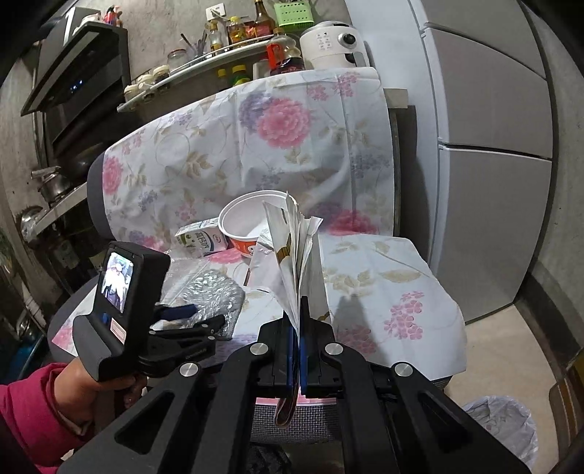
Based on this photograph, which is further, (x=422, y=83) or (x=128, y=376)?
(x=422, y=83)

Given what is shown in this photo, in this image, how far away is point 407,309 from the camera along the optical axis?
0.746 ft

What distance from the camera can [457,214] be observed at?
40.8 centimetres

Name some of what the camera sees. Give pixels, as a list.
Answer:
- flat white packet [292,248]
- lined bin [499,426]

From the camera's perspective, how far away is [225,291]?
332 millimetres

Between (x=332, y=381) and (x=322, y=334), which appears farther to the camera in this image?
(x=322, y=334)

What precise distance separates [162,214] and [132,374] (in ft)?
1.399

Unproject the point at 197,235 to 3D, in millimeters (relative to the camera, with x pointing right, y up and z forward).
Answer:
(-210, 28, 458)

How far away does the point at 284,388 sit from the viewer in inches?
2.63

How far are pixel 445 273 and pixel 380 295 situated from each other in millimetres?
375

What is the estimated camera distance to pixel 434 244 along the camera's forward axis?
0.495 metres

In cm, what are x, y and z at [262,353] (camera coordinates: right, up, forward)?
(-1.2, -3.9, 7.7)

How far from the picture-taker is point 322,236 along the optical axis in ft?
1.487

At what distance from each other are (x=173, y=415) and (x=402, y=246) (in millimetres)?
376

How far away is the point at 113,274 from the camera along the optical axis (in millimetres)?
147

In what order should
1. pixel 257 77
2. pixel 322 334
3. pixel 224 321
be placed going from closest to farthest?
pixel 322 334 → pixel 224 321 → pixel 257 77

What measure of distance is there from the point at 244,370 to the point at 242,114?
0.470 metres

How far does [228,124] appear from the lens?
40.4cm
